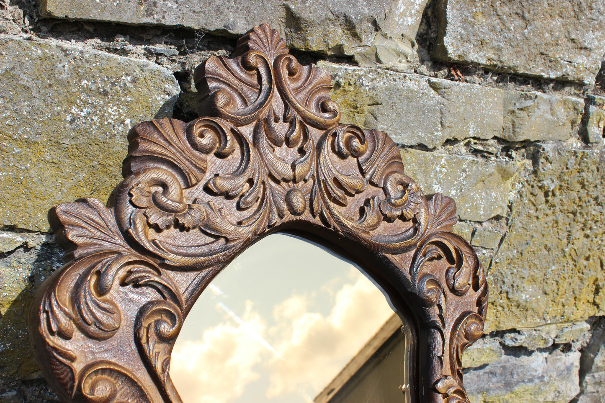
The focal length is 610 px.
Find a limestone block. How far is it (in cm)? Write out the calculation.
Location: (448, 109)
Endpoints: (331, 94), (578, 123)
Size in pixels = √((578 − 331)² + (123 − 94)²) = 249 px
True size ≈ 33.0 cm
Distance from the camera = focal length × true size ÷ size in pixels = 610 × 33.0 ÷ 249 = 80.8 cm
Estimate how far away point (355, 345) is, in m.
0.631
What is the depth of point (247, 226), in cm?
57.6
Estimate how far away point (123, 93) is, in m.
0.640
